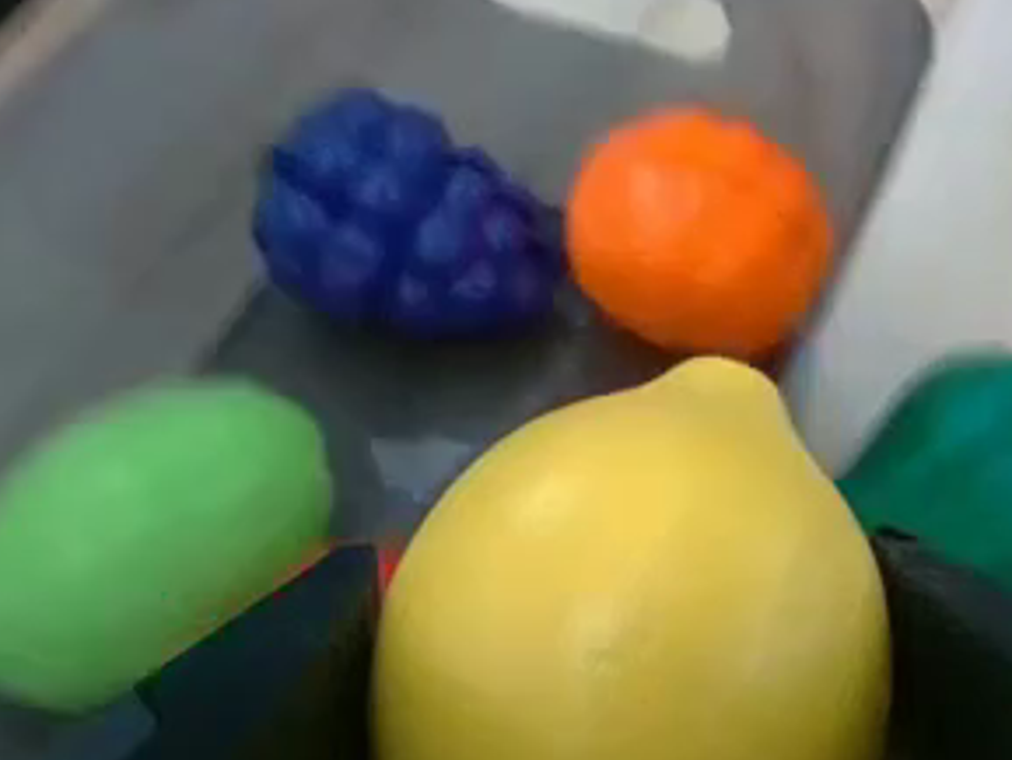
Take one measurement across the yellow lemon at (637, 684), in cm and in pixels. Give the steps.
True span ~ 4.1 cm
Opposite edges: (376, 684), (887, 684)
Apparent span = 887 - 376 = 511 px
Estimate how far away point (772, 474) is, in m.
0.093
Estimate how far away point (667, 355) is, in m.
0.246
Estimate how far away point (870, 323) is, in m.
0.250
